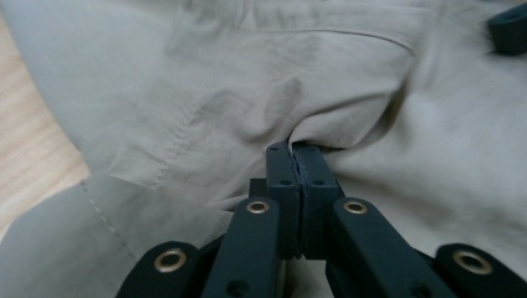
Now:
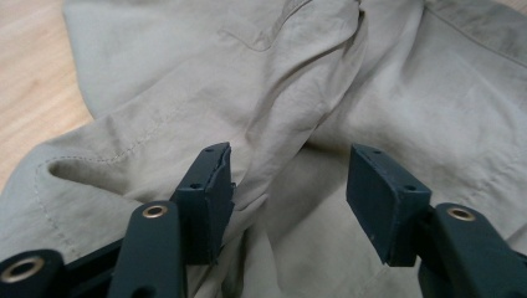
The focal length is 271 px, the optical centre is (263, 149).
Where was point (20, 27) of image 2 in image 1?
out of view
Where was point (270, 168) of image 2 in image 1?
hidden
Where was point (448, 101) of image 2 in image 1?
[453, 127]
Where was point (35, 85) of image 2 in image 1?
out of view
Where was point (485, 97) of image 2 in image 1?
[492, 123]
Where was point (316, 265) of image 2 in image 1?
out of view
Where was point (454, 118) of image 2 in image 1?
[460, 149]
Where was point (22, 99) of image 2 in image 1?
out of view
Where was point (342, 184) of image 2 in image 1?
hidden
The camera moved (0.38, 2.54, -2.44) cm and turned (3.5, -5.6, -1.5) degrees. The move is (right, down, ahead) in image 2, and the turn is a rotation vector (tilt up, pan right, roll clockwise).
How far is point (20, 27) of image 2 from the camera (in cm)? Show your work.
Same point in image 1: out of view, so can't triangulate
Estimated depth: about 25.2 cm
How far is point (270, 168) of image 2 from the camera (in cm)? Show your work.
Same point in image 1: hidden, so can't triangulate
Estimated depth: about 10.0 cm
